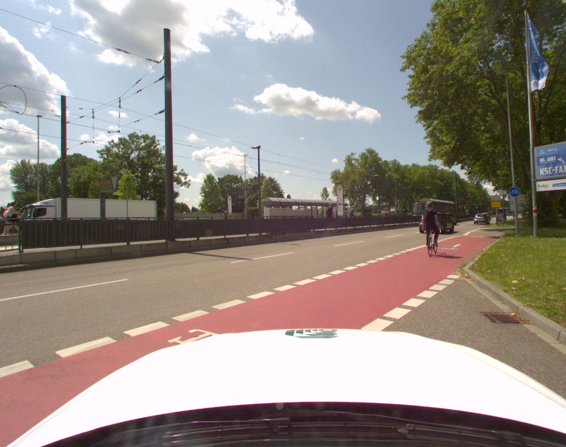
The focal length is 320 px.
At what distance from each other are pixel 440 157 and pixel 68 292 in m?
27.2

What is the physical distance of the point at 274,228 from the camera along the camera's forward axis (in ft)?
57.3

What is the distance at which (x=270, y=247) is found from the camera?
45.9 ft

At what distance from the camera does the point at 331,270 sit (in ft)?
27.7

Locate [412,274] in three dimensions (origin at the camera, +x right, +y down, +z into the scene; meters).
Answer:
(3.12, 1.20, 7.52)

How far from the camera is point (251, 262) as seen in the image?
1001 cm

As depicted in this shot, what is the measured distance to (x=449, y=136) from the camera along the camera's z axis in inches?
1010

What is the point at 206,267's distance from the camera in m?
9.13

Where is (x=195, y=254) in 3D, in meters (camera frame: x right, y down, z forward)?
(-3.14, 1.10, 12.07)

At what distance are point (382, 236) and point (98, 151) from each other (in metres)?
49.7

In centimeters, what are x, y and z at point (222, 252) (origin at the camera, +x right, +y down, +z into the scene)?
(-228, 107, 1259)

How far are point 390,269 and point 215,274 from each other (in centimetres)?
443

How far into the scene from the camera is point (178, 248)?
42.3 ft

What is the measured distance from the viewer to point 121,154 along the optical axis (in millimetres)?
56732

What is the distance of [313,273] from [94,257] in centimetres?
707

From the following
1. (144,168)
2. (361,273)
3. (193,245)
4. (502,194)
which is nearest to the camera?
(361,273)

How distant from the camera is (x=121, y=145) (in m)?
54.6

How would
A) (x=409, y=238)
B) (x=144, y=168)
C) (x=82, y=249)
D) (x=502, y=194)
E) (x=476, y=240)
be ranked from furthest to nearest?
(x=144, y=168) → (x=502, y=194) → (x=409, y=238) → (x=476, y=240) → (x=82, y=249)

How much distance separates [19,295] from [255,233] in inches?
454

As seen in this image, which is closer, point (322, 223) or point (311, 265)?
point (311, 265)

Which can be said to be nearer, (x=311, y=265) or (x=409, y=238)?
(x=311, y=265)

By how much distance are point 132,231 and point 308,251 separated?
6.34 metres

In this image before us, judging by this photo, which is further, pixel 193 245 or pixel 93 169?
pixel 93 169
